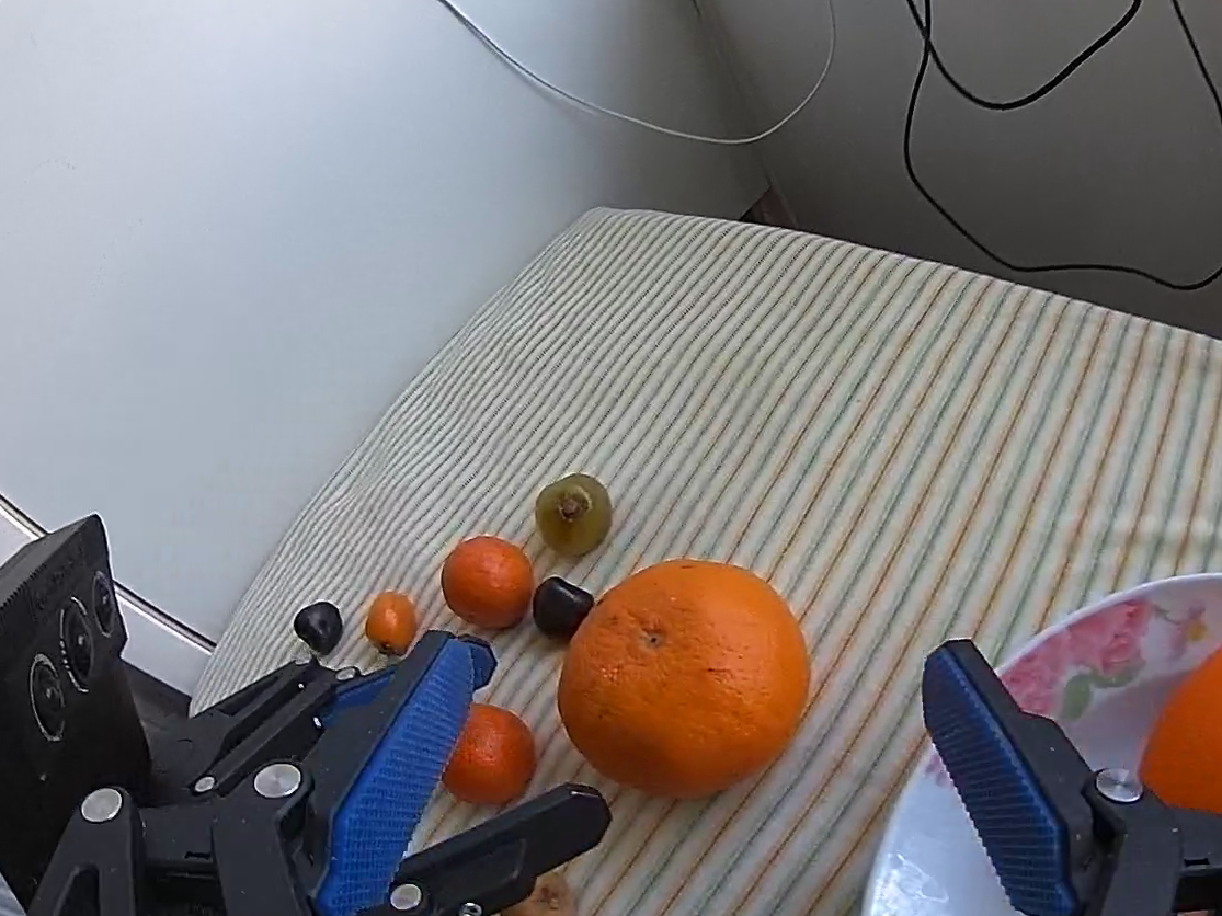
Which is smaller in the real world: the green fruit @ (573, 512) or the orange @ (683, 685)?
The green fruit.
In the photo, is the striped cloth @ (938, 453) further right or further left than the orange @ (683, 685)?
Right.
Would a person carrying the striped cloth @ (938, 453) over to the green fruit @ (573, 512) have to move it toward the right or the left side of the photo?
Left.
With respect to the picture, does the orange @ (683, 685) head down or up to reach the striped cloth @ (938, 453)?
Up.
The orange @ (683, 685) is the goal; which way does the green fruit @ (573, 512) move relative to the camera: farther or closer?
Closer.
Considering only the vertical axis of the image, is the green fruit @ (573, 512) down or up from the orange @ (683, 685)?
Up.
